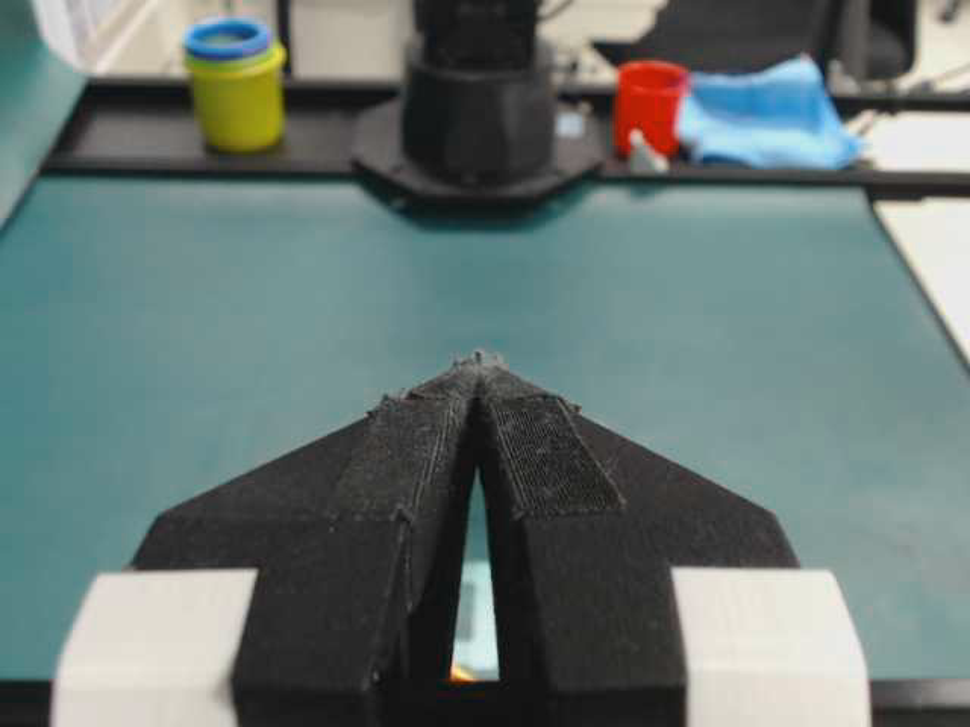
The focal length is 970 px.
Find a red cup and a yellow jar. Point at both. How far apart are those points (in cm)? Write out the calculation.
Red cup: pixel (652, 102), depth ~ 82.6 cm
Yellow jar: pixel (237, 84), depth ~ 82.0 cm
Offset across the image ~ 35.5 cm
Depth offset = 82.6 - 82.0 = 0.6 cm
Distance = sqrt(offset across the image**2 + depth offset**2) = sqrt(35.5**2 + 0.6**2) = 35.5 cm
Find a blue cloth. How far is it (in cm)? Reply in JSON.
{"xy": [769, 114], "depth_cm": 90.3}
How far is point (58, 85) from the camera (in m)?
0.872
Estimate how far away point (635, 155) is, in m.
0.843
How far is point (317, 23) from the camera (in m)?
2.488
